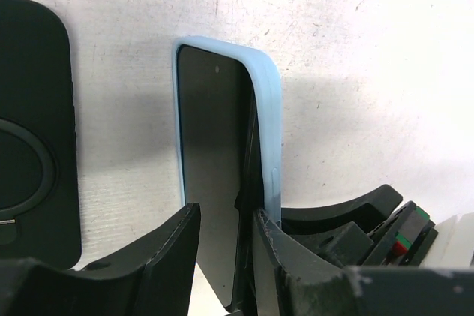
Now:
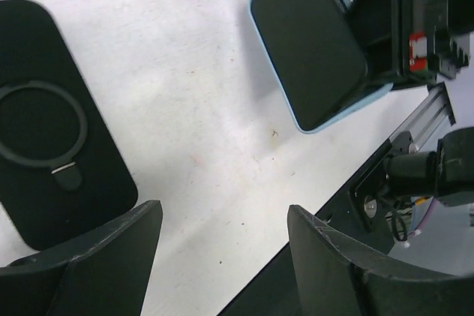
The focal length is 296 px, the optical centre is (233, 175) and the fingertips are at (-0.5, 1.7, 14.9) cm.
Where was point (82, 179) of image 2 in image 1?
[17, 237]
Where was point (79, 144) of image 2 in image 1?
[29, 204]
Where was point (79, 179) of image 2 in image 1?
[13, 237]
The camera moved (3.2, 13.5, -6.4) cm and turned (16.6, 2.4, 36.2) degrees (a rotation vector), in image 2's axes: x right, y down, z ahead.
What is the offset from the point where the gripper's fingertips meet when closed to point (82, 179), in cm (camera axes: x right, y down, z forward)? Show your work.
Match in image 1: (17, 237)
Lens distortion: small
Corrected for the turn = (17, 237) rotated by (-16.6, -2.4, -36.2) degrees = (81, 488)
Disparity in y = 488 − 179 = 309 px
Pixels from centre = 488 − 175 = 313 px
Depth = (focal length × move down − pixels from centre × move ahead) / disparity = (296 × 13.5 − 313 × (-6.4)) / 309 = (3996 − (-2003.2)) / 309 = 5999.2 / 309 = 19.4 cm
Right of the camera = (x − centre x) × depth / focal length = (82 − 233) × 19.4 / 296 = -9.9 cm
Down from the camera = (y − centre y) × depth / focal length = (179 − 175) × 19.4 / 296 = 0.3 cm
From the fingertips = (right, down, depth) − fingertips = (-9.9, 0.3, 19.4) − (-0.5, 1.7, 14.9) = (-9.4, -1.4, 4.5) cm
Between the fingers? no
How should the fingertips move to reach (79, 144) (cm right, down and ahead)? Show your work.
Match in image 1: (29, 204)
Lens distortion: small
Corrected for the turn = (29, 204) rotated by (-16.6, -2.4, -36.2) degrees = (76, 438)
Disparity in y = 438 − 144 = 294 px
Pixels from centre = 438 − 175 = 263 px
Depth = (focal length × move down − pixels from centre × move ahead) / disparity = (296 × 13.5 − 263 × (-6.4)) / 294 = (3996 − (-1683.2)) / 294 = 5679.2 / 294 = 19.3 cm
Right of the camera = (x − centre x) × depth / focal length = (79 − 233) × 19.3 / 296 = -10.0 cm
Down from the camera = (y − centre y) × depth / focal length = (144 − 175) × 19.3 / 296 = -2.0 cm
From the fingertips = (right, down, depth) − fingertips = (-10.0, -2.0, 19.3) − (-0.5, 1.7, 14.9) = (-9.5, -3.7, 4.4) cm
Between the fingers? no
